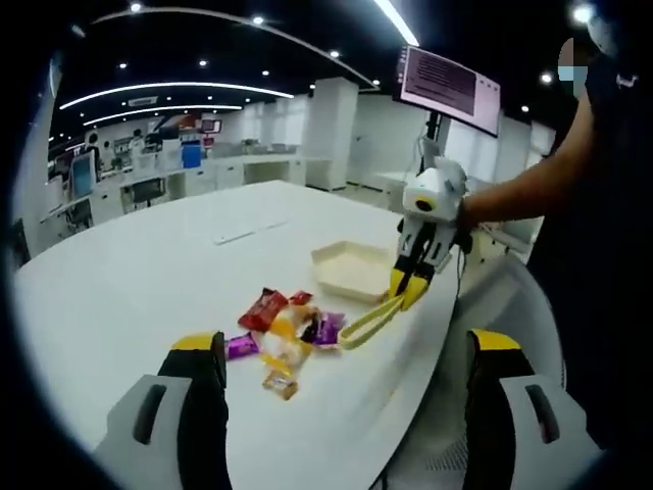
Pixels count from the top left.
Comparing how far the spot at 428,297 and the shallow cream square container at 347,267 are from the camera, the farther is the shallow cream square container at 347,267.
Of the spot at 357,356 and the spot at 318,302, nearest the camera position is the spot at 357,356.
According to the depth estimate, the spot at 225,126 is 5673 mm from the camera.
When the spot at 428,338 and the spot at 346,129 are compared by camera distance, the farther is the spot at 346,129.
